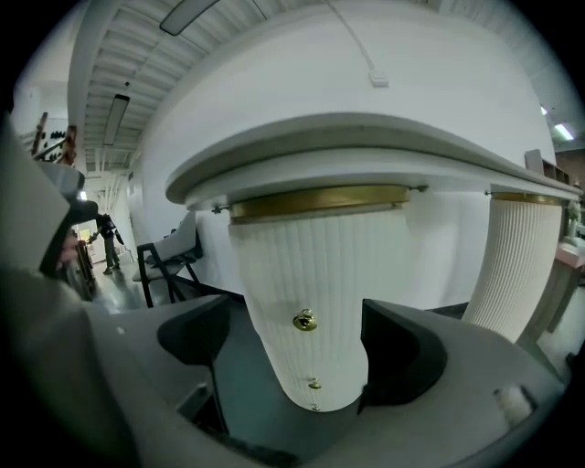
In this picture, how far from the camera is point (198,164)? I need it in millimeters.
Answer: 74 mm
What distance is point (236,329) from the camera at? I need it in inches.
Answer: 28 in
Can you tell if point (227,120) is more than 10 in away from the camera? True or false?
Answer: true
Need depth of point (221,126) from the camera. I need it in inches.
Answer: 29 in
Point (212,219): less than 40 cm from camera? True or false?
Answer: false
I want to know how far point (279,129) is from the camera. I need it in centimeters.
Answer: 6 cm
